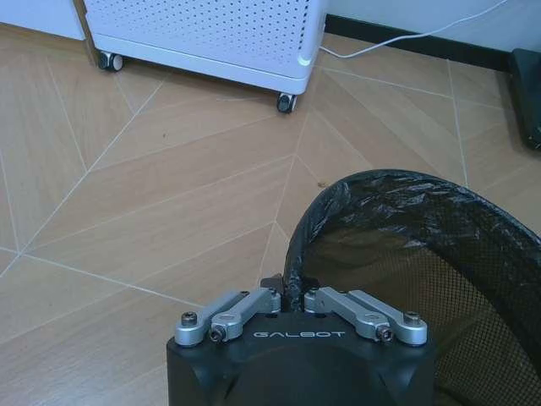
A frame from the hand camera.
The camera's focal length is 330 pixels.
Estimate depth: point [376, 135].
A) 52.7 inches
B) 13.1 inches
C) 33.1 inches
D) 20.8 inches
C) 33.1 inches

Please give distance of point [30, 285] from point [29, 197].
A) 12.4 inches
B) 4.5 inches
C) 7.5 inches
C) 7.5 inches

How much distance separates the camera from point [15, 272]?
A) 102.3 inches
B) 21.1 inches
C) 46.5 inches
B) 21.1 inches

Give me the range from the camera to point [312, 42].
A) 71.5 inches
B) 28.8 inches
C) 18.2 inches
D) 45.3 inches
B) 28.8 inches

